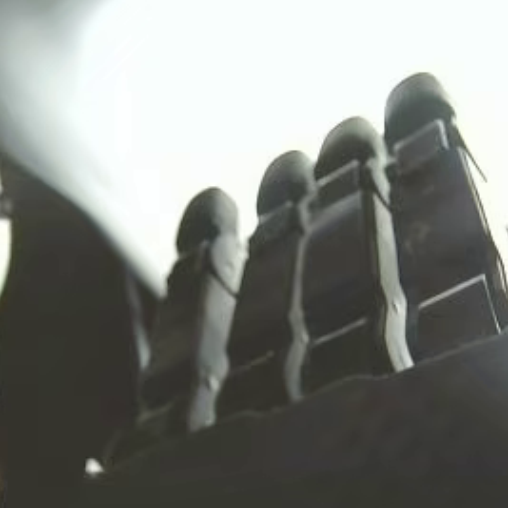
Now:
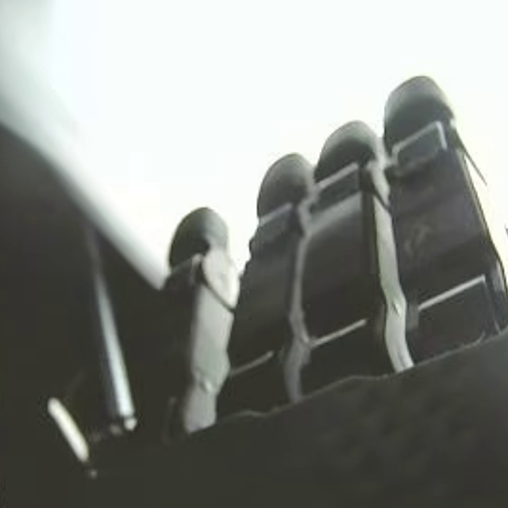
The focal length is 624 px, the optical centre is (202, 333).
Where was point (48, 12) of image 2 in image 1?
[75, 66]
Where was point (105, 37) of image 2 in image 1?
[133, 89]
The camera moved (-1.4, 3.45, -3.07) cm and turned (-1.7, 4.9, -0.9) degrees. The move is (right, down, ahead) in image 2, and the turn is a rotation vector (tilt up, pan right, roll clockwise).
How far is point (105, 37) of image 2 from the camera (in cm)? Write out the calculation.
Same point in image 1: (133, 89)
Lens distortion: small
With the camera's turn undone = (133, 89) rotated by (1.7, -4.9, 0.9) degrees = (81, 63)
Shift in y = 63 - 37 = 26 px
Pixels from centre = 63 - 333 = -270 px
Depth = (focal length * move down - pixels from centre * move ahead) / shift = (624 * 3.45 - (-270) * (-3.07)) / 26 = (2152.8 - 828.9) / 26 = 1323.9 / 26 = 50.9 cm
